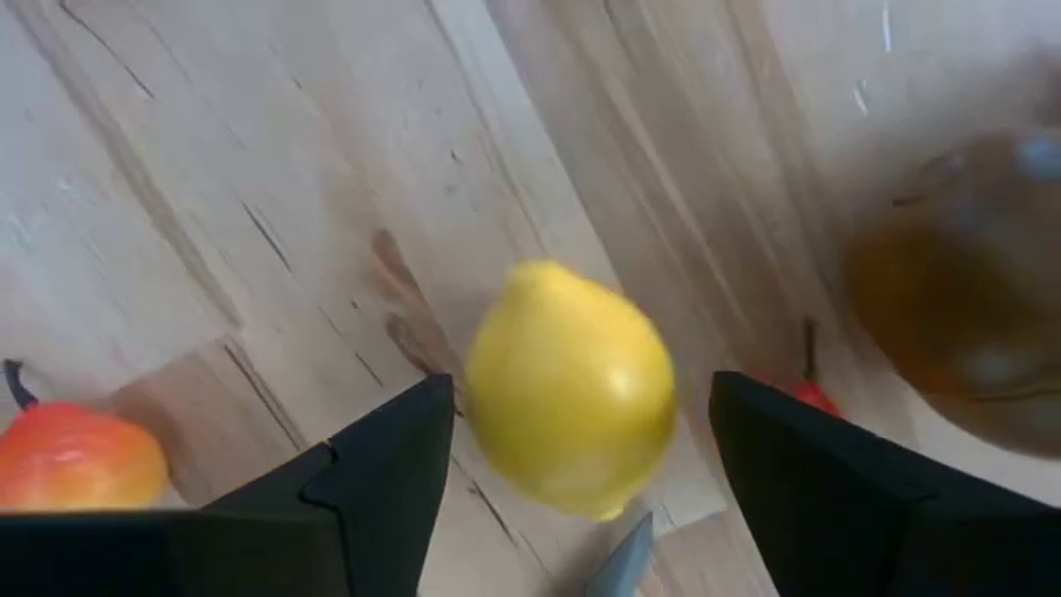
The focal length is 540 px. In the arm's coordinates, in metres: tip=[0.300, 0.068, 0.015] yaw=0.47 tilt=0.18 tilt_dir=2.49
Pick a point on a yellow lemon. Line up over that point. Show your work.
Yellow lemon: at (571, 407)
Spot straight below the gripper: (593, 391)
Offset right in the picture ≈ -0.004 m
Offset up in the picture ≈ 0.001 m
Picture right, in the arm's axes = (cos(yaw), sin(yaw)) = (cos(0.47), sin(0.47)) = (0.892, 0.453)
Picture up, in the arm's axes = (-sin(yaw), cos(yaw)) = (-0.453, 0.892)
Move = offset right · picture right + offset up · picture up = -0.004 · (0.892, 0.453) + 0.001 · (-0.453, 0.892) = (-0.004, -0.001) m
Target = tip + move = (0.300, 0.068) + (-0.004, -0.001) = (0.296, 0.067) m
Length of the move = √((-0.004)² + (-0.001)²) = 0.004 m
Lined up before the move (within 0.02 m)? 0.004 < 0.02, so yes
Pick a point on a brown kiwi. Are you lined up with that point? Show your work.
Brown kiwi: at (972, 284)
Spot straight below the gripper: (593, 391)
Offset right in the picture ≈ 0.066 m
Offset up in the picture ≈ 0.024 m
Picture right, in the arm's axes = (cos(yaw), sin(yaw)) = (cos(0.47), sin(0.47)) = (0.892, 0.453)
Picture up, in the arm's axes = (-sin(yaw), cos(yaw)) = (-0.453, 0.892)
Move = offset right · picture right + offset up · picture up = 0.066 · (0.892, 0.453) + 0.024 · (-0.453, 0.892) = (0.048, 0.051) m
Target = tip + move = (0.300, 0.068) + (0.048, 0.051) = (0.348, 0.119) m
Length of the move = √(0.048² + 0.051²) = 0.070 m
Lined up (within 0.02 m)? 0.070 ≥ 0.02, so no
